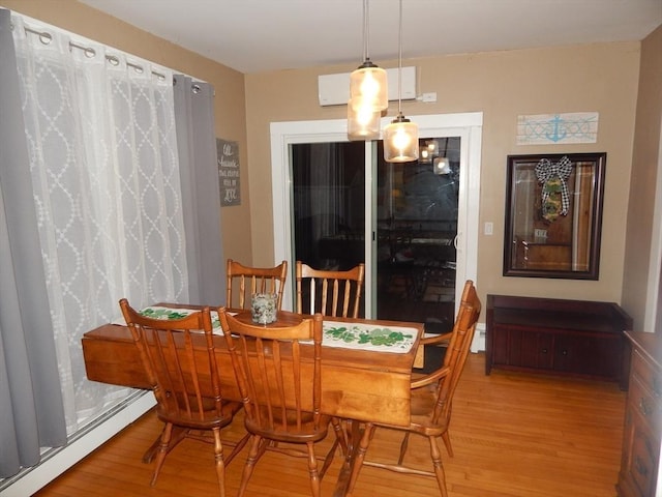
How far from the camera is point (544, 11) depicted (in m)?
2.61

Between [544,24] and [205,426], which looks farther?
[544,24]

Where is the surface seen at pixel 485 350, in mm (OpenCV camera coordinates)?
(1207, 796, 3393)

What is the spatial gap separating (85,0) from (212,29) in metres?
0.74

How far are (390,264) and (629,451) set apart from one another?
7.95 ft

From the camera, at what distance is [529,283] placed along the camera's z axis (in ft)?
11.8

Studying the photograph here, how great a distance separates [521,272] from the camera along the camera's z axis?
3.58m

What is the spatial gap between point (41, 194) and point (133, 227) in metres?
0.62

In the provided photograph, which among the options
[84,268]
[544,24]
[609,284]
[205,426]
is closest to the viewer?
[205,426]

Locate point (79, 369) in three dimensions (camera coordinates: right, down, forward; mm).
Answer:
(-1347, 645, 2324)

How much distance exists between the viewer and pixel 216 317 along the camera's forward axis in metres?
2.43

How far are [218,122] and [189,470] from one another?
2583mm

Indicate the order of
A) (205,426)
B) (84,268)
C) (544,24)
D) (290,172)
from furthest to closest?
1. (290,172)
2. (544,24)
3. (84,268)
4. (205,426)

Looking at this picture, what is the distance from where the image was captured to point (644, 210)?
2.99 m

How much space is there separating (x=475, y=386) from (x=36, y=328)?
9.06ft

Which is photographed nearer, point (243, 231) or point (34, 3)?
point (34, 3)

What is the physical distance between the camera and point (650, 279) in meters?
2.87

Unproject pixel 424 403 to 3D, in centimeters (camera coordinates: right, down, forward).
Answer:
(45, 75, 211)

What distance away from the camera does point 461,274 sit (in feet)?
12.3

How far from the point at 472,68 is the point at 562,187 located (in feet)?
3.88

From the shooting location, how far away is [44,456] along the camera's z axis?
216 centimetres

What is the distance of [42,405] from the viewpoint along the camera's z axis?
2.07 m
